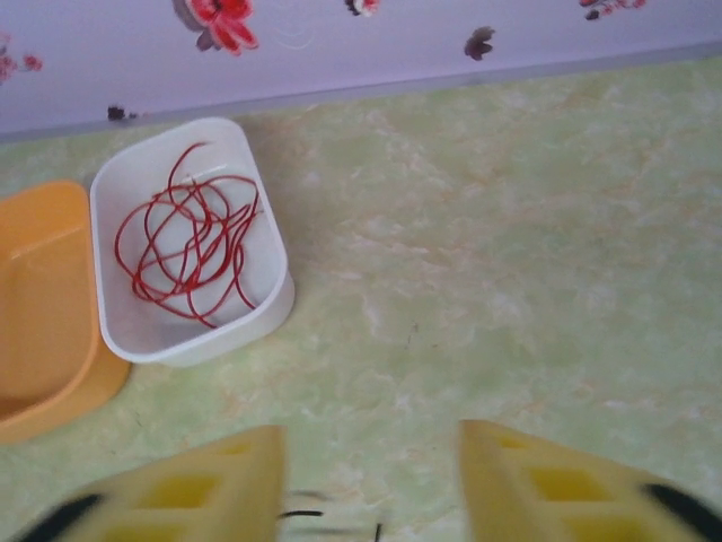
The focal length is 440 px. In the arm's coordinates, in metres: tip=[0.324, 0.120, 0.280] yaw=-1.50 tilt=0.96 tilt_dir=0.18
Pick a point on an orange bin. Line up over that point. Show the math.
Orange bin: pixel (59, 369)
Where the gripper would land: (430, 496)
Error right in the picture ≈ -0.342 m
Error up in the picture ≈ 0.113 m
Picture right, in the arm's axes = (cos(yaw), sin(yaw)) = (cos(-1.50), sin(-1.50)) = (0.071, -0.997)
Picture up, in the arm's axes = (-sin(yaw), cos(yaw)) = (0.997, 0.071)
Move = error right · picture right + error up · picture up = -0.342 · (0.071, -0.997) + 0.113 · (0.997, 0.071) = (0.088, 0.349) m
Target = tip + move = (0.324, 0.120) + (0.088, 0.349) = (0.412, 0.469) m
Distance to move = √(0.088² + 0.349²) = 0.360 m
Already lined up (within 0.02 m)? 0.360 ≥ 0.02, so no
